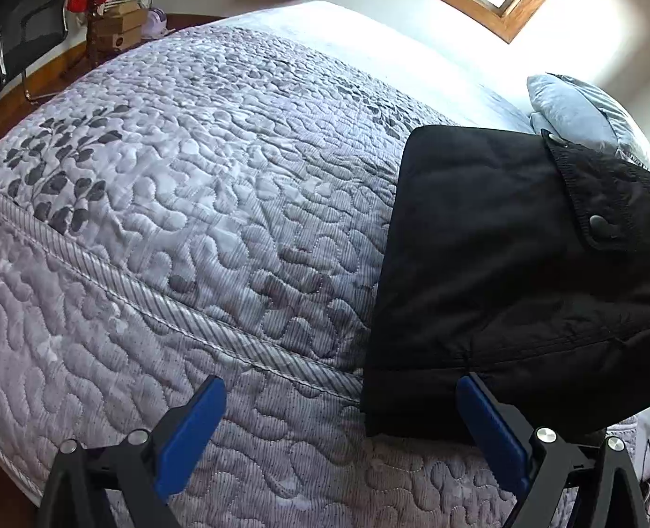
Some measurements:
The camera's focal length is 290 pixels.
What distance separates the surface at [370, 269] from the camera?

219 millimetres

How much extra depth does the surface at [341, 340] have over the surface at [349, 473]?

45 millimetres

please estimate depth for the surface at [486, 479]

159 millimetres

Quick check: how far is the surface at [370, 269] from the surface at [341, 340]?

62 millimetres

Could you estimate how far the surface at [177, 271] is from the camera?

168 millimetres

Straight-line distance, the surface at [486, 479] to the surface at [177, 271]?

284 millimetres

